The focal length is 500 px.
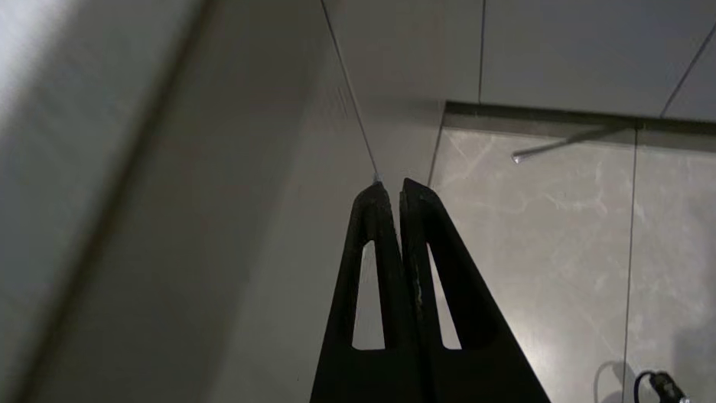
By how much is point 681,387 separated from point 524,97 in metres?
0.54

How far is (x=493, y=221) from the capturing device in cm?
94.3

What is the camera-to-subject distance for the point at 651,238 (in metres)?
0.88

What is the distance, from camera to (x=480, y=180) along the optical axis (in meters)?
0.98

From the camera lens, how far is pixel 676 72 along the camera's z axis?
2.540 ft

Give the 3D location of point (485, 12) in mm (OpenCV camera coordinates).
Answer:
(187, -279, 752)

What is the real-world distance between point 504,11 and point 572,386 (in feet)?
1.97

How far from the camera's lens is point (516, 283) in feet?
2.92

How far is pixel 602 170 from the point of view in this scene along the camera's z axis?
947 mm

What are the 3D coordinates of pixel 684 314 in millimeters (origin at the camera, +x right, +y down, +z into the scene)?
(537, 187, 821)

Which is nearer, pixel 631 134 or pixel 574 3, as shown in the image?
pixel 574 3

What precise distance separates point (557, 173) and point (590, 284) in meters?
0.22

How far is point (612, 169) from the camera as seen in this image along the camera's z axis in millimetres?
945

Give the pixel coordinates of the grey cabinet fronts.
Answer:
[286, 170]

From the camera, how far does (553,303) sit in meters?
0.86

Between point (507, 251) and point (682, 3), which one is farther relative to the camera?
point (507, 251)

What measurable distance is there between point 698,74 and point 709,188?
0.24 m
